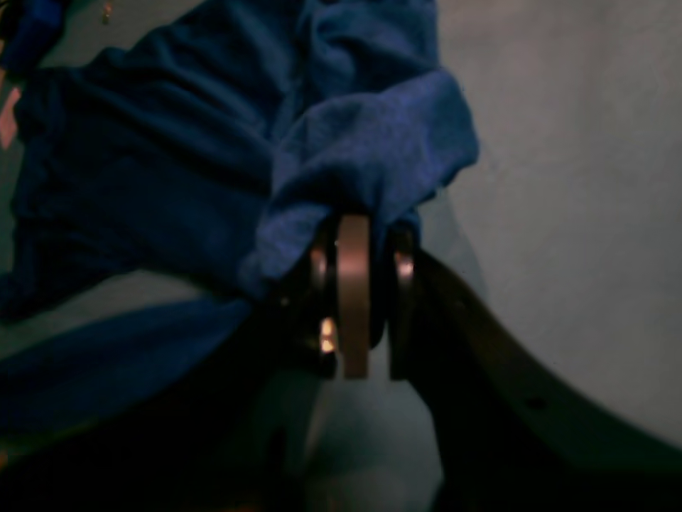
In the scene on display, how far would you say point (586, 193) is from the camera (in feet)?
0.586

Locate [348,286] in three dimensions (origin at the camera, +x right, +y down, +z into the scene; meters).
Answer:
(0.002, 0.007, 0.095)

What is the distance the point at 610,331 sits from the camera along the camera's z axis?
0.166 m

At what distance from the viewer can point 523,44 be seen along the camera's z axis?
0.206 meters

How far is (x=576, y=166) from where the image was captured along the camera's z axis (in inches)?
7.19

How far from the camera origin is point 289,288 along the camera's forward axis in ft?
0.278

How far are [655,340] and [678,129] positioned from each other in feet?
0.314

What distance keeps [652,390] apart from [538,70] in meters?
0.166

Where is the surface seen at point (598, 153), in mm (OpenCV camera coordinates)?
(125, -49, 179)

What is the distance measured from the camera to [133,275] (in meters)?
0.314

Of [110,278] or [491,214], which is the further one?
[110,278]

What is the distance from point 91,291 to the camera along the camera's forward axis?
13.45 inches

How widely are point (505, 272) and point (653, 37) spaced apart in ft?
0.436

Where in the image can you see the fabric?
[371,143]

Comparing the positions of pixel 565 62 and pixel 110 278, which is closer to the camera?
pixel 565 62

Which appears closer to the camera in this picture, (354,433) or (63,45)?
(354,433)

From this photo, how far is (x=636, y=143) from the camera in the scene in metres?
0.171

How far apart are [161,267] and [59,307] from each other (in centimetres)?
14.8
